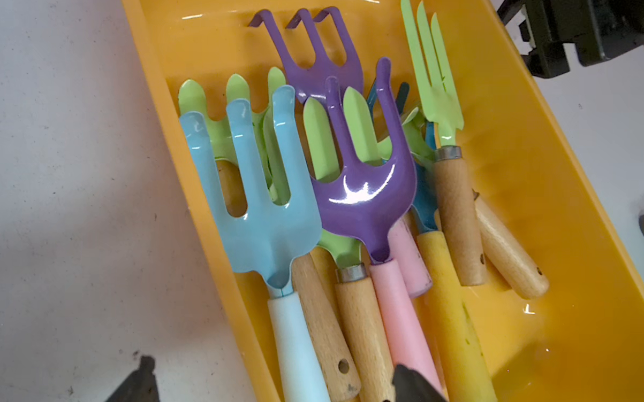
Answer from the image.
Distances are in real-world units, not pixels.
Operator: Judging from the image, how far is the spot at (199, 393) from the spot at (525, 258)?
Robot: 23.1 centimeters
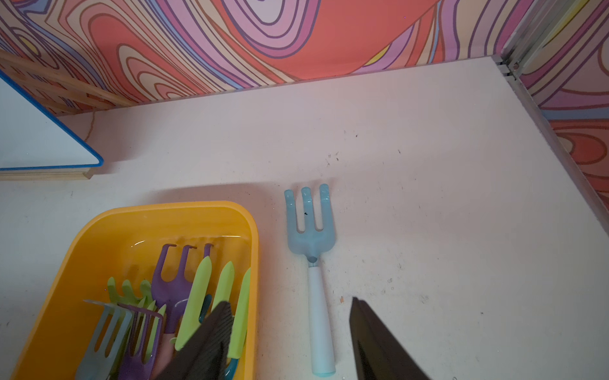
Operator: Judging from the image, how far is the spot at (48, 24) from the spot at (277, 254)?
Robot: 56.9 centimeters
